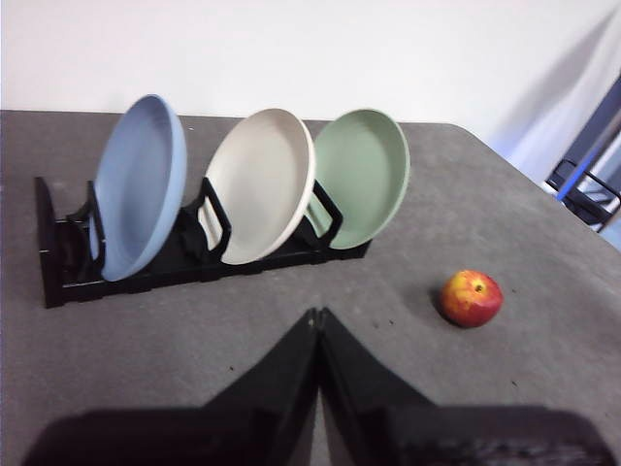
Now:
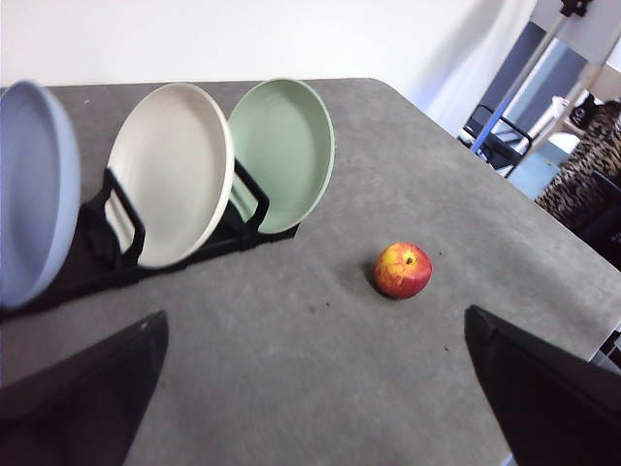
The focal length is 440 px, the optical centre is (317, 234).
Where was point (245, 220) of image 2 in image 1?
[318, 236]
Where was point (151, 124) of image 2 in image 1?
[245, 143]
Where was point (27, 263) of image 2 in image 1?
[132, 247]
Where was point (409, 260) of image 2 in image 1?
[479, 288]
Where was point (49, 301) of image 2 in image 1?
[144, 284]
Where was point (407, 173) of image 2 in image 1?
[481, 211]
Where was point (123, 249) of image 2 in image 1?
[210, 247]
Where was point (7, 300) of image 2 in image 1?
[107, 275]
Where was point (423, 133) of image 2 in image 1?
[501, 176]
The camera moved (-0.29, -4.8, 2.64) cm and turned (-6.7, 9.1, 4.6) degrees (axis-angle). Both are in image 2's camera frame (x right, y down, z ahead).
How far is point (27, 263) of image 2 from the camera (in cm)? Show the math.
Match in image 1: (132, 247)
Lens distortion: small
Corrected for the turn = (132, 247) rotated by (6.7, -9.1, -4.6) degrees = (42, 213)
Shift in y = 213 − 263 = -50 px
Pixels from centre = 213 − 234 = -21 px
Depth = (focal length × move down − pixels from centre × move ahead) ÷ shift = (440 × (-4.8) − (-21) × 2.64) ÷ (-50) = (-2112 − (-55.44)) ÷ (-50) = -2056.56 ÷ (-50) = 41.1 cm
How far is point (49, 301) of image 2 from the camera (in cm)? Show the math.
Match in image 1: (144, 284)
Lens distortion: small
Corrected for the turn = (144, 284) rotated by (6.7, -9.1, -4.6) degrees = (62, 252)
Shift in y = 252 − 301 = -49 px
Pixels from centre = 252 − 234 = 18 px
Depth = (focal length × move down − pixels from centre × move ahead) ÷ shift = (440 × (-4.8) − 18 × 2.64) ÷ (-49) = (-2112 − 47.52) ÷ (-49) = -2159.52 ÷ (-49) = 44.1 cm
